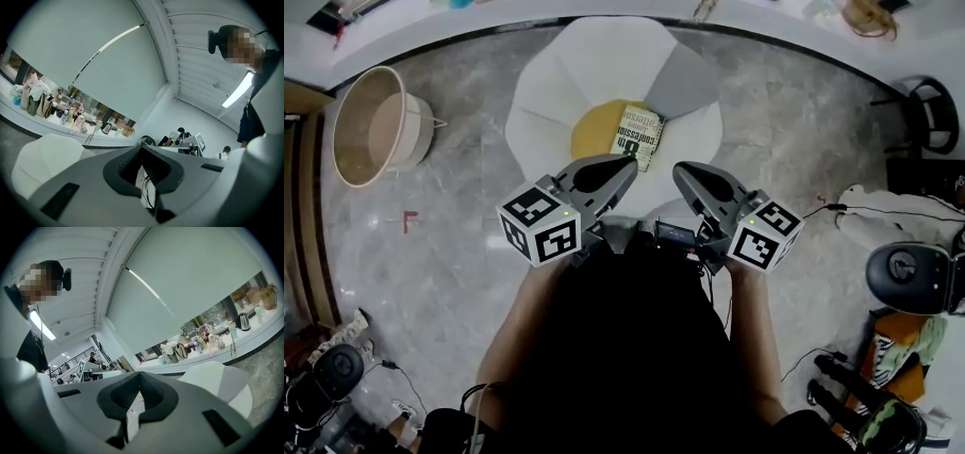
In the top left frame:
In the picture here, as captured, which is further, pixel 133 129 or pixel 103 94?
pixel 133 129

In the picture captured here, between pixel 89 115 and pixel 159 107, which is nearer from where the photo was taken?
pixel 89 115

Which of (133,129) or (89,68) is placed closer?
(89,68)

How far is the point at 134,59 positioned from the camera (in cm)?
96.2

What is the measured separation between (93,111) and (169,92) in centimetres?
210.6

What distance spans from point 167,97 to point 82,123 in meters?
2.203

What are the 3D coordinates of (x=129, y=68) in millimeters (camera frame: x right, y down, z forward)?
(-198, -745, 994)

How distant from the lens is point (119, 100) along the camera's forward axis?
1.151 m

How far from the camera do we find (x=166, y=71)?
5.462 feet

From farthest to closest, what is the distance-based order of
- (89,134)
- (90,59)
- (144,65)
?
(144,65)
(89,134)
(90,59)

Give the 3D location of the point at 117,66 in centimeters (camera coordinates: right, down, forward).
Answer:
(-35.4, -68.2, 85.4)

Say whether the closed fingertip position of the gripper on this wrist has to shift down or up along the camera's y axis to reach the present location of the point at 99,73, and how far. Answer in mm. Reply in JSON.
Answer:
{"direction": "up", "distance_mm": 578}

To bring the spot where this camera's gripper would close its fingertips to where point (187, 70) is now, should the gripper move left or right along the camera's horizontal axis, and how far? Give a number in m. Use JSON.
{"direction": "right", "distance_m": 1.277}

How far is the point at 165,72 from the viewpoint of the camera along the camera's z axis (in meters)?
1.689

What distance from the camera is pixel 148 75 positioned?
4.479 feet

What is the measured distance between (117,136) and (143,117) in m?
0.817

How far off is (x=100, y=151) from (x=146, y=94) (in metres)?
1.605

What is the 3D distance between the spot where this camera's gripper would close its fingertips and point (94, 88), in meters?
0.998

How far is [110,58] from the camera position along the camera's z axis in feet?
2.351

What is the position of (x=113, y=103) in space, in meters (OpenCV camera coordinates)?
(-0.481, -0.159, 1.085)

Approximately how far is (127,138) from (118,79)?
1.331m

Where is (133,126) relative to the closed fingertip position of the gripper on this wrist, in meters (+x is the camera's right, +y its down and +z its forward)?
(-0.238, 0.318, 1.721)

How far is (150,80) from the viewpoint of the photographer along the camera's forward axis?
1.486 m

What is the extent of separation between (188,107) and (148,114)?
5.599 feet

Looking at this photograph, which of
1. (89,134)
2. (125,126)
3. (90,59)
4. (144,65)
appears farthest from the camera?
(125,126)

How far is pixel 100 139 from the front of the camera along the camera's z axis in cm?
102.3

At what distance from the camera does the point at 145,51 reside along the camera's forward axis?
1005 mm
